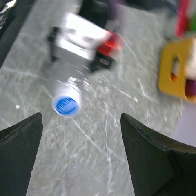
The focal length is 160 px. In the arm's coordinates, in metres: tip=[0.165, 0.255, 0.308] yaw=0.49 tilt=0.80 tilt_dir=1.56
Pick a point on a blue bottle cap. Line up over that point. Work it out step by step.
Blue bottle cap: at (66, 104)
Where the gripper would land: (69, 108)
Error right in the image ≈ -0.002 m
Error up in the image ≈ 0.005 m
Image right, in the arm's axes = (cos(yaw), sin(yaw)) = (cos(0.49), sin(0.49)) = (0.882, 0.471)
Image up, in the arm's axes = (-sin(yaw), cos(yaw)) = (-0.471, 0.882)
Move = error right × image right + error up × image up = -0.002 × (0.882, 0.471) + 0.005 × (-0.471, 0.882) = (-0.004, 0.003) m
New position = tip + move = (0.165, 0.255) + (-0.004, 0.003) = (0.161, 0.258) m
Distance to move = √((-0.004)² + 0.003²) = 0.005 m
Lined up before the move (within 0.02 m)? 0.005 < 0.02, so yes
